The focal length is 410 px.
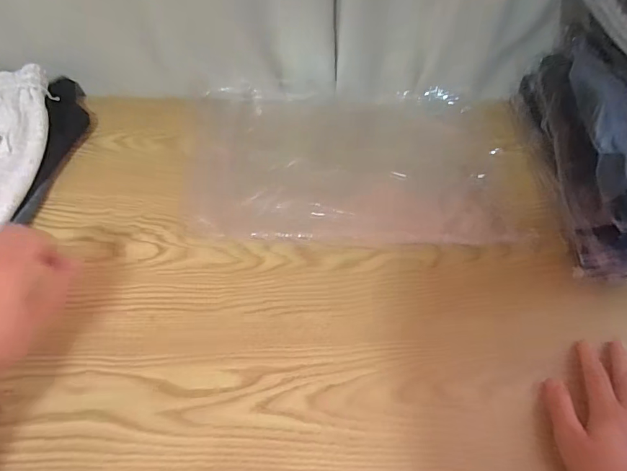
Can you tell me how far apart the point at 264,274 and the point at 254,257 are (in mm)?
27

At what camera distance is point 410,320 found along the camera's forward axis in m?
0.46

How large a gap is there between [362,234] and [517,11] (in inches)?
15.49

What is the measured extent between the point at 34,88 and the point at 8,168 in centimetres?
14.2

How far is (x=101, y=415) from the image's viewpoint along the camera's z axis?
15.16 inches

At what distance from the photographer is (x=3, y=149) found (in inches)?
21.42

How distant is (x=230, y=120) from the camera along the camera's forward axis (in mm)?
636

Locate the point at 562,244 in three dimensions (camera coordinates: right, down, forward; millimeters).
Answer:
(303, 10, 498)

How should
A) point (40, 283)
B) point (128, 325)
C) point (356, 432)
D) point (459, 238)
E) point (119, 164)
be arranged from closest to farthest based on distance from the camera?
point (40, 283) < point (356, 432) < point (128, 325) < point (459, 238) < point (119, 164)

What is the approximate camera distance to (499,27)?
594mm

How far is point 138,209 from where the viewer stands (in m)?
0.54

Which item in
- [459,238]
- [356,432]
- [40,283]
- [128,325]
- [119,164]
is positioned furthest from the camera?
[119,164]

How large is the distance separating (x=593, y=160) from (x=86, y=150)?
2.231 ft

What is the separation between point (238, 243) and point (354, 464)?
273mm

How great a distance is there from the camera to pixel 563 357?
422 millimetres

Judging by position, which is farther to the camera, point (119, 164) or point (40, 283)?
point (119, 164)

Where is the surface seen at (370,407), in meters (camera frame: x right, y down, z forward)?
(0.055, 0.165, 0.396)

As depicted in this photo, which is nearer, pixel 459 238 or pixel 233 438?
pixel 233 438

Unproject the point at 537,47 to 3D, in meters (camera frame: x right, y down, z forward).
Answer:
(0.352, -0.295, 0.646)

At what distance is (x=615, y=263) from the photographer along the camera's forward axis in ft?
1.54

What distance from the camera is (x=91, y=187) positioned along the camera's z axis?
22.17 inches

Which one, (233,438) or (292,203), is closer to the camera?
(233,438)

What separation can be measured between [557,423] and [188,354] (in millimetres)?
361
